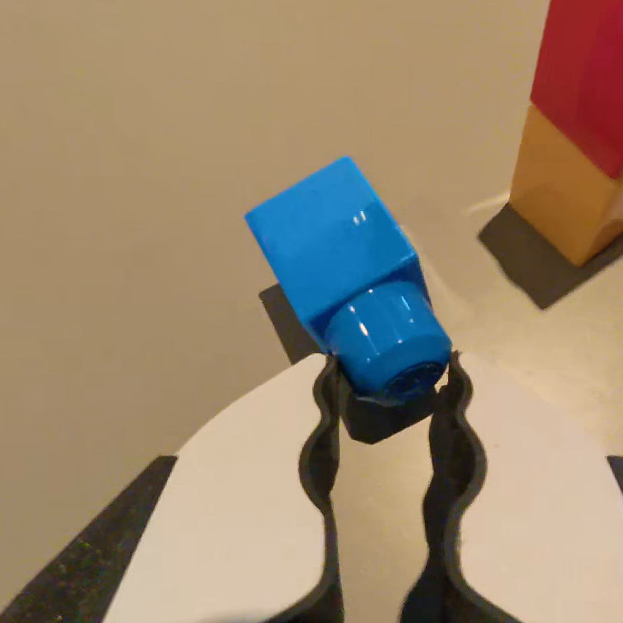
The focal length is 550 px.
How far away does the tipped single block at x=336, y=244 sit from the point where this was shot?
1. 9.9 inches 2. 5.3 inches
2
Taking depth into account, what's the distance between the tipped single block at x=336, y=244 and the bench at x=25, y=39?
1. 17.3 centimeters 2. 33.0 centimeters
1
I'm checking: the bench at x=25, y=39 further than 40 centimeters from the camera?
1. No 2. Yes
1
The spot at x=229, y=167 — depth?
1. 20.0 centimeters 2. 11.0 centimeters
1
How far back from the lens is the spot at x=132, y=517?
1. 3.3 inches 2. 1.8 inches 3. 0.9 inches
1
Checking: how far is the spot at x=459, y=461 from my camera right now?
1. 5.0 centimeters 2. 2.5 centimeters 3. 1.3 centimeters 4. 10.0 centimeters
4
